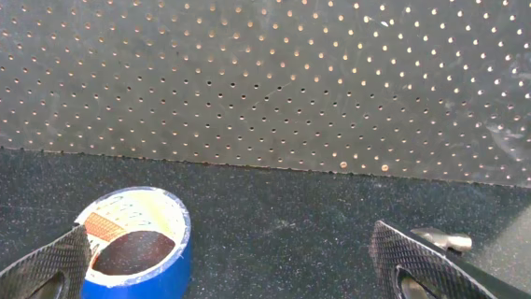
State whether the tape roll at (135, 242) appears left or right of the gripper. Answer: left
Along the line the hand is pointing, how far ahead of the fingertips does the tape roll at (135, 242) lie (cm)? Answer: approx. 12 centimetres
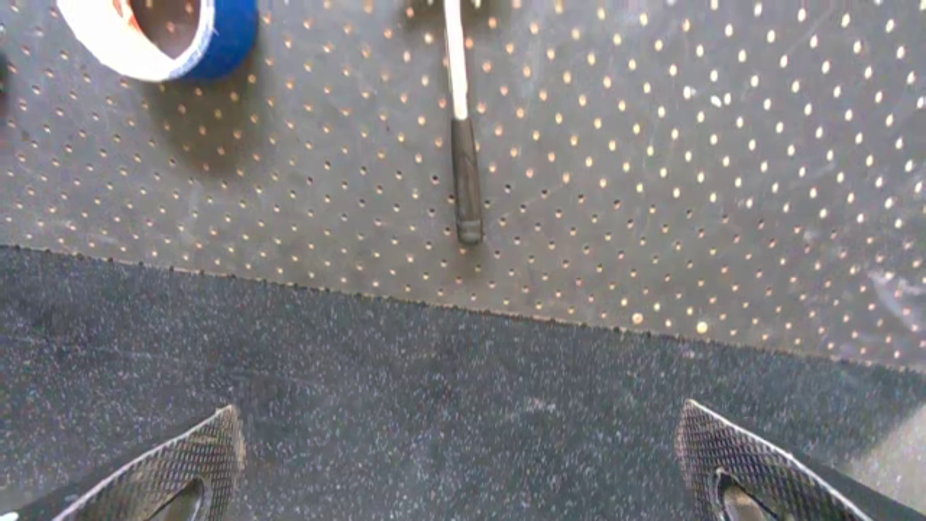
Along the line the hand is pointing, how far ahead of the fingertips does the hammer at (462, 123) lie (cm)? Answer: approx. 25 centimetres
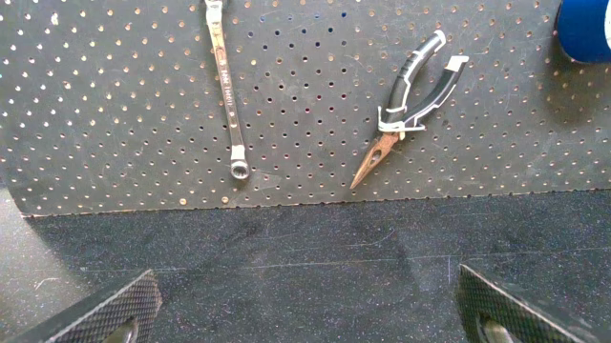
Along the line the hand is pointing, how far ahead of the fingertips does the silver wrench at (226, 90) lie (cm)? Answer: approx. 23 centimetres
